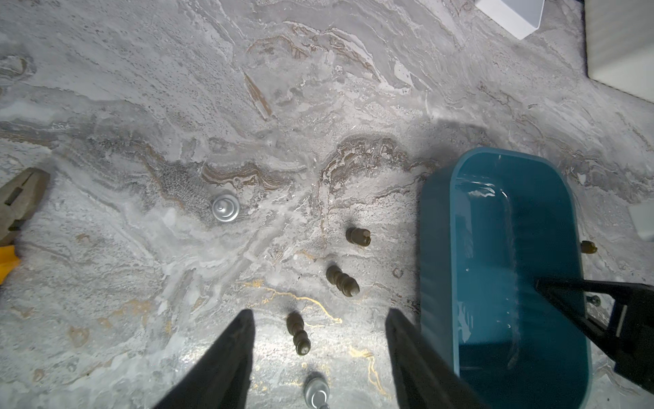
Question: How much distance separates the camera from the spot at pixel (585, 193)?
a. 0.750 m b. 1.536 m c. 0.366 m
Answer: c. 0.366 m

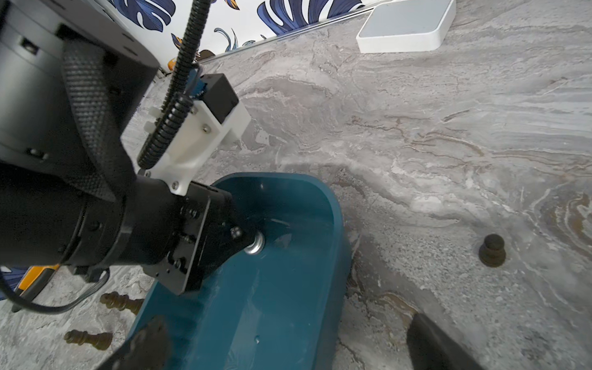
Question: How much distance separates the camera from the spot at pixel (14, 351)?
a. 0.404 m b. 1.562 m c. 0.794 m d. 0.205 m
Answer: a. 0.404 m

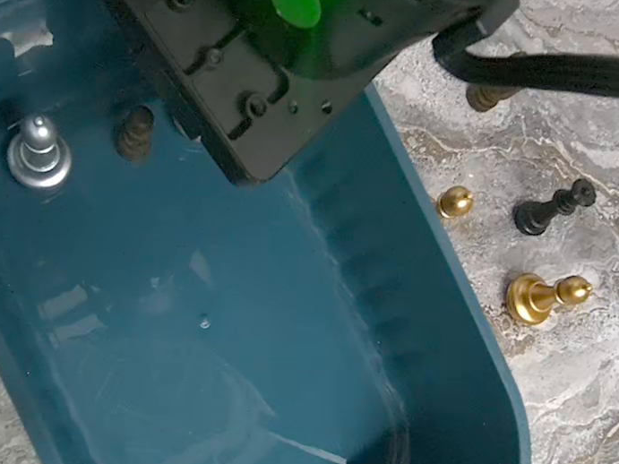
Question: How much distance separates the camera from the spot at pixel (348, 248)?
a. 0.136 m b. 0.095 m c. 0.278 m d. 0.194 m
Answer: c. 0.278 m

